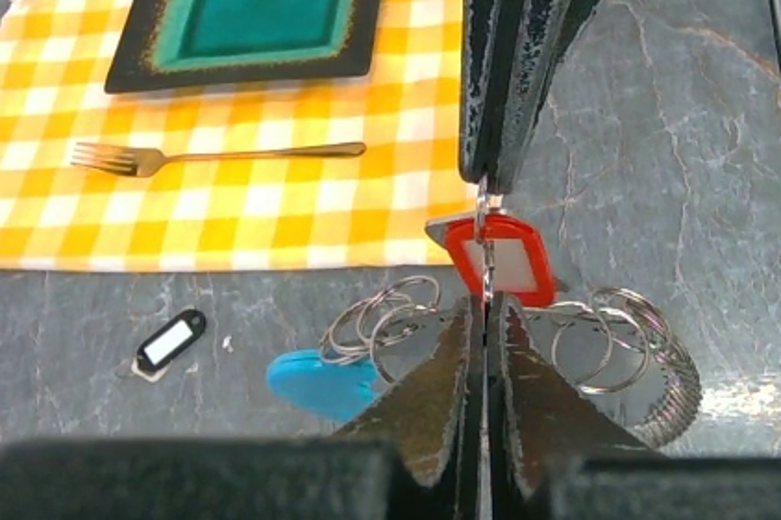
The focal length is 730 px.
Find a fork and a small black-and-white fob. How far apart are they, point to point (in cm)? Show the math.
Fork: pixel (217, 156), depth ≈ 50.8 cm
Small black-and-white fob: pixel (167, 345), depth ≈ 45.2 cm
Difference across the image ≈ 12.4 cm
Depth difference = 50.8 − 45.2 = 5.6 cm
Total distance = √(difference across the image² + depth difference²) = √(12.4² + 5.6²) = 13.6 cm
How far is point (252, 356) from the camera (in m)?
0.444
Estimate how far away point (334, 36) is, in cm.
52.6
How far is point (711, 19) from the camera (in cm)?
49.7
